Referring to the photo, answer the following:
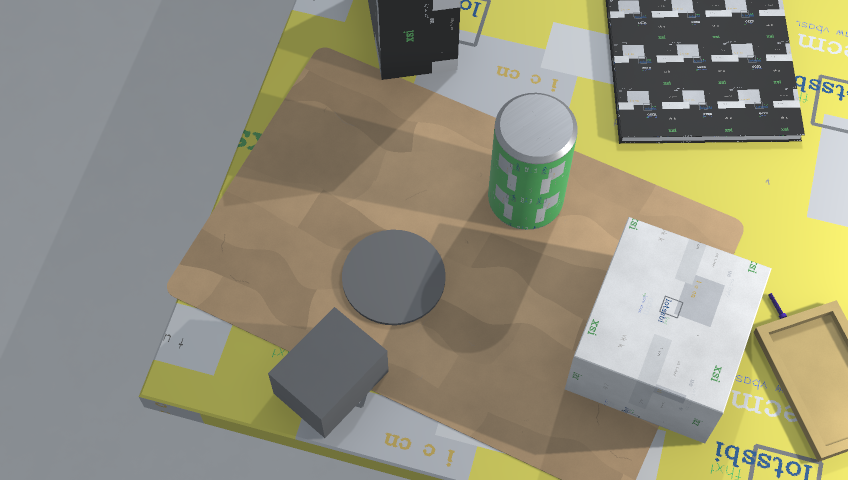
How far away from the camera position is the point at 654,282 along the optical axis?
1062 millimetres

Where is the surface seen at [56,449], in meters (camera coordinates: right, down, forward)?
(-0.560, 0.319, 2.057)

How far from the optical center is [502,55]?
124.7 centimetres

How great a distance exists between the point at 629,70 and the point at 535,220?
0.604 ft

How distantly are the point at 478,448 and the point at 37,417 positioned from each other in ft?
3.914

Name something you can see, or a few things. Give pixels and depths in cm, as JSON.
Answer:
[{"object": "can", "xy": [531, 160], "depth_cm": 105.8}, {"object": "box", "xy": [668, 330], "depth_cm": 104.4}]

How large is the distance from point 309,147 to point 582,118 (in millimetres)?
247

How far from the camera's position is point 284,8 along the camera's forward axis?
2.427 meters

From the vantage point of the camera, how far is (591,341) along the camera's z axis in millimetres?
1039

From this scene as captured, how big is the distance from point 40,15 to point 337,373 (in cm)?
158.0

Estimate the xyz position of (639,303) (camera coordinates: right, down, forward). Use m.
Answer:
(0.168, 0.050, 1.054)

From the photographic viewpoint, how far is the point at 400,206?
3.854 feet

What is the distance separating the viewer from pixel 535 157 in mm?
1057

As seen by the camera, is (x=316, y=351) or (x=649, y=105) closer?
(x=316, y=351)

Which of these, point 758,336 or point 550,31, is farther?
point 550,31

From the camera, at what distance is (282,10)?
242.5cm

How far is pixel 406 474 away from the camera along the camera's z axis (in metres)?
1.084

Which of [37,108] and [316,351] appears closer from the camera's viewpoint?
[316,351]
